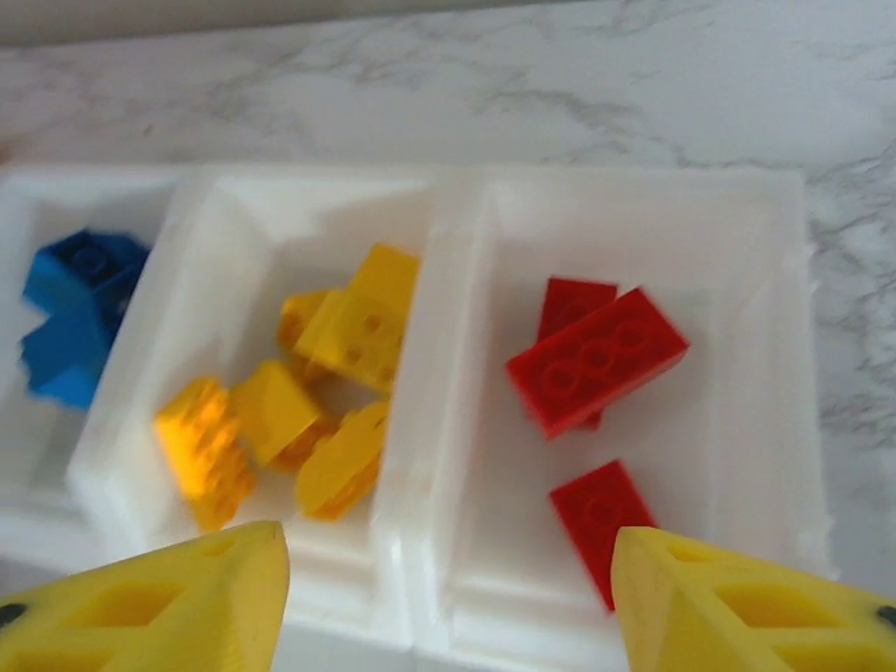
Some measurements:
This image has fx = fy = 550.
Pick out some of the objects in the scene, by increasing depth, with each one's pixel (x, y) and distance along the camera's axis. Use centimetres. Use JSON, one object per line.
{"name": "red toy brick", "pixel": [571, 374], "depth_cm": 21.2}
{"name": "red toy brick", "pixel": [592, 507], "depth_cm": 21.4}
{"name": "yellow toy brick", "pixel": [196, 431], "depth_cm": 22.1}
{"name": "white plastic bin", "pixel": [459, 555], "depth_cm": 22.8}
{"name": "yellow toy brick", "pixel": [343, 468], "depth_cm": 23.0}
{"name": "white plastic bin", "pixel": [41, 521], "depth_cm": 23.5}
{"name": "blue toy brick", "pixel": [65, 359], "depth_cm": 24.0}
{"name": "yellow toy brick", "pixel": [280, 420], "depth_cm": 24.2}
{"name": "yellow toy brick", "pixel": [352, 335], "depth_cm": 24.2}
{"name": "red toy brick", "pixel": [566, 301], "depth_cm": 24.4}
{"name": "yellow toy brick", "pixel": [387, 275], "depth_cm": 25.6}
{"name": "yellow toy brick", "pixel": [298, 310], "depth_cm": 26.4}
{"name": "blue toy brick", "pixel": [105, 268], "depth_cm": 27.7}

